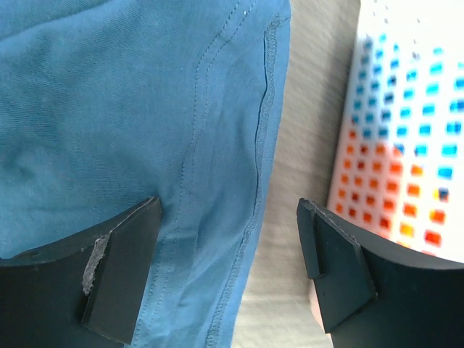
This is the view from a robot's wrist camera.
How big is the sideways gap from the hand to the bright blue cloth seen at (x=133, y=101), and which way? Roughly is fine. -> 46 millimetres to the left
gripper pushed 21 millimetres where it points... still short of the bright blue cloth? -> Yes
